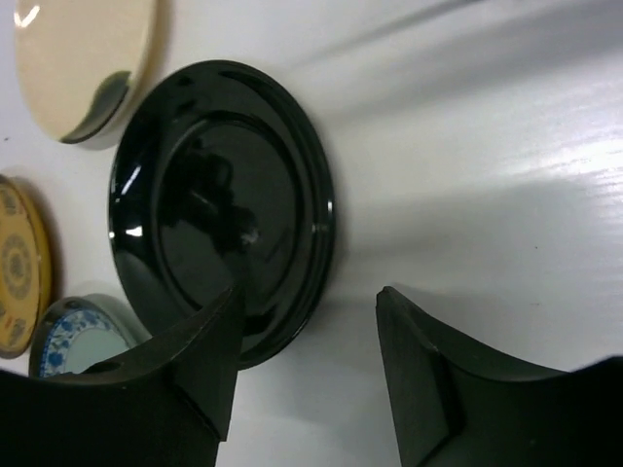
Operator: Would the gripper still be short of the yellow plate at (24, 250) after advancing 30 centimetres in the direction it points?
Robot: no
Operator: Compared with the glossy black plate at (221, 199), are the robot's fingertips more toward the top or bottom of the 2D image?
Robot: bottom
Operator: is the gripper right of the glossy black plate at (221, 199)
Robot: yes
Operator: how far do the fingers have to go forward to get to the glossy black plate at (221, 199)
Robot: ~6.3 centimetres
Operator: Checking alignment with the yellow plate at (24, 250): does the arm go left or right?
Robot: left
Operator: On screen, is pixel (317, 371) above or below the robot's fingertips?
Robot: below
